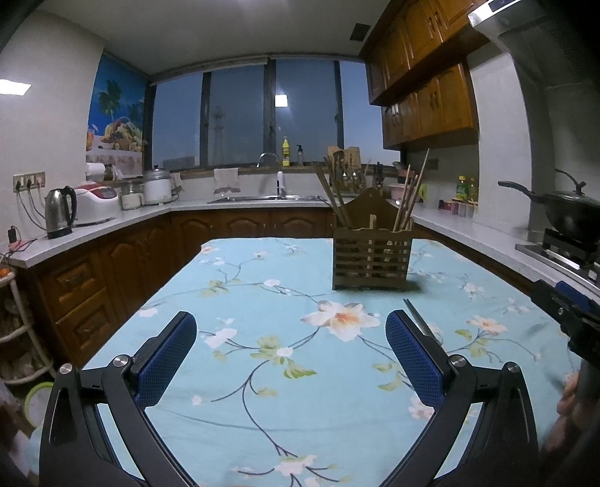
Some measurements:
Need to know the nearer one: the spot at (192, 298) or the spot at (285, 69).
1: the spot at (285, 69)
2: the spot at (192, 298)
2
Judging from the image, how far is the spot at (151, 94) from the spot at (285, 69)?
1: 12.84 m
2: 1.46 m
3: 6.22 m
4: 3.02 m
2
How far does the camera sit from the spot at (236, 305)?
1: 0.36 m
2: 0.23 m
1
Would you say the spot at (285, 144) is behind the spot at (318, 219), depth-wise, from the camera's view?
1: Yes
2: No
1
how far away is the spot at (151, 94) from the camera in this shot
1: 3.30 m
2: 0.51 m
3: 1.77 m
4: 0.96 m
3
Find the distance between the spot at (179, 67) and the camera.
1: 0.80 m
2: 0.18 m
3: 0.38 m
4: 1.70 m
4
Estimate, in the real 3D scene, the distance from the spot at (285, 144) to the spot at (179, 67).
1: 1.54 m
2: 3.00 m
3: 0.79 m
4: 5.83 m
1
